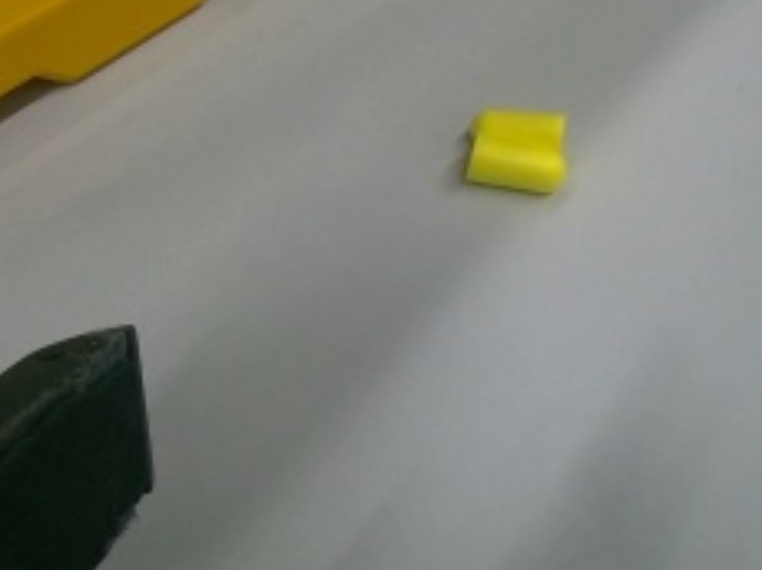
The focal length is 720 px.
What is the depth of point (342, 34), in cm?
22.3
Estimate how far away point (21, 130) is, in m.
0.193
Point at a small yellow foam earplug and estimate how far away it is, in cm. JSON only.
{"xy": [518, 137], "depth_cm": 18.7}
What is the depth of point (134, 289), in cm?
16.9
